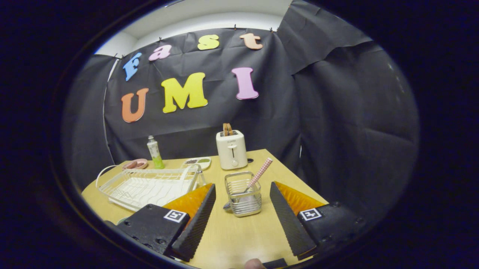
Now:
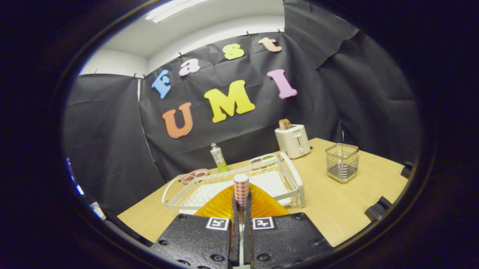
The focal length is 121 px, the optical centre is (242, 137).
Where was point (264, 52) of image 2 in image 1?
[240, 47]
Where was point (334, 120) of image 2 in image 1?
[294, 132]
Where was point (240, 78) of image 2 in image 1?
[201, 70]
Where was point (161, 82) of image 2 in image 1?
[131, 65]
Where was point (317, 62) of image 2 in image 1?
[295, 67]
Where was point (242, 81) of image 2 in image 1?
[202, 74]
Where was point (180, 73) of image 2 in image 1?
[150, 57]
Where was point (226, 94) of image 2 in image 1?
[182, 85]
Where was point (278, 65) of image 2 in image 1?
[249, 64]
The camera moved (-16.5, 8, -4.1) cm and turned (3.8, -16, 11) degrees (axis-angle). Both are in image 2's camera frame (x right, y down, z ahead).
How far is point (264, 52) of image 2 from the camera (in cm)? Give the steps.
Same point in image 1: (240, 47)
Lens distortion: too large to triangulate
Depth ~ 85.6 cm
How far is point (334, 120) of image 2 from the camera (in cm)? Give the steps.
Same point in image 1: (294, 132)
Lens distortion: too large to triangulate
Depth ~ 82.8 cm
